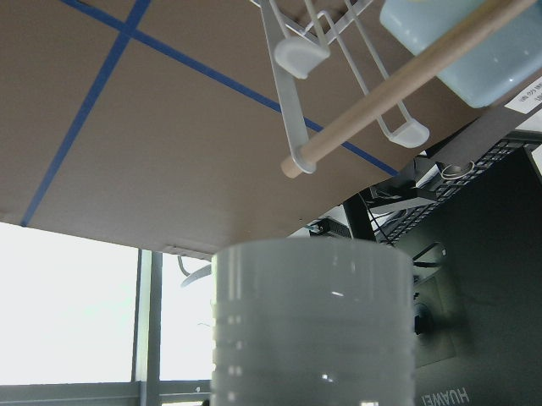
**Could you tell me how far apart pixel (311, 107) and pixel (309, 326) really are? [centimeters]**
37.6 cm

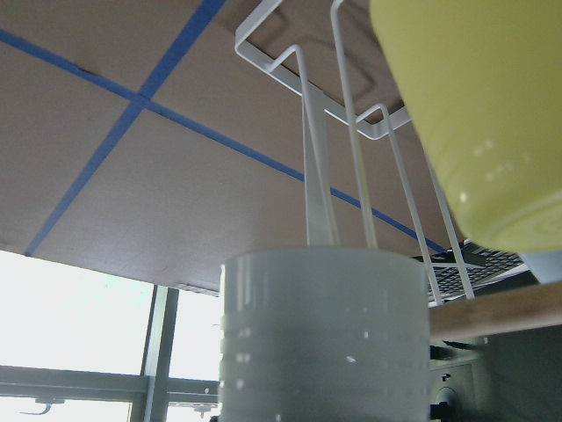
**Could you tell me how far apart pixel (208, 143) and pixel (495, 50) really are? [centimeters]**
26.7 cm

